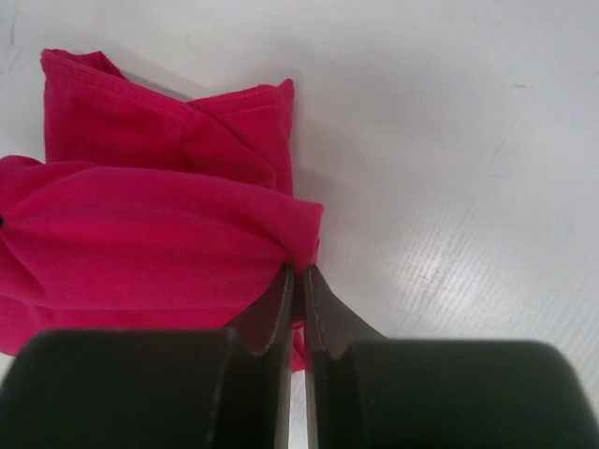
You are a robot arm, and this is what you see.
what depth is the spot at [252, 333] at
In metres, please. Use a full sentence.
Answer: From where the picture was taken, the spot at [252, 333] is about 0.078 metres away.
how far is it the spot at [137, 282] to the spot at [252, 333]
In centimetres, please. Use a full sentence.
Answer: The straight-line distance between the spot at [137, 282] and the spot at [252, 333] is 9.0 centimetres.
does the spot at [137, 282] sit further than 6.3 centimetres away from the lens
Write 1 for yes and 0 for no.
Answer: 1
